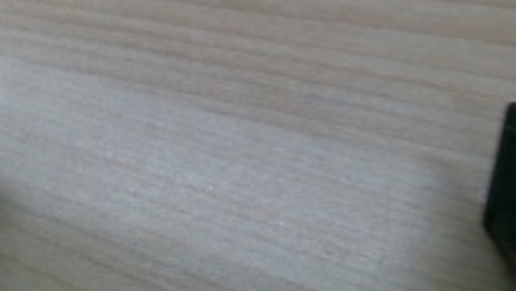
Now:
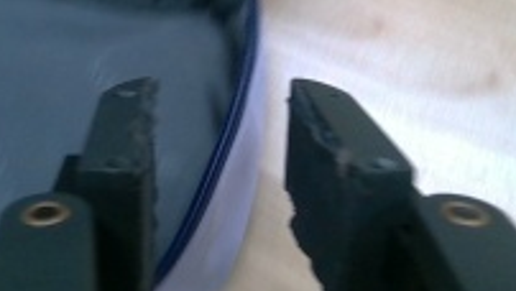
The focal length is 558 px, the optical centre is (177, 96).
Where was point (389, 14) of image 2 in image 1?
out of view
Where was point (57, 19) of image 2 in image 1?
out of view
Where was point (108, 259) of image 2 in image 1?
on the gripper
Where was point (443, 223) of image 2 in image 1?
on the gripper
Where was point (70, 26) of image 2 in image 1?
out of view
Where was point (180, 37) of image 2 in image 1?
out of view
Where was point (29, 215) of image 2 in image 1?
on the gripper
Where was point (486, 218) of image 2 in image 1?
on the gripper
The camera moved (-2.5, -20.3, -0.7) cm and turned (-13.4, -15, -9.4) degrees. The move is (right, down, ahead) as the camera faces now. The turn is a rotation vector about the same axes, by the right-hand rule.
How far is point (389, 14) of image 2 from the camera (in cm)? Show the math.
In image 1: out of view, so can't triangulate
Estimated depth ≈ 15.9 cm
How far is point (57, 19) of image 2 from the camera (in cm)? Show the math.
In image 1: out of view, so can't triangulate
Estimated depth ≈ 17.6 cm
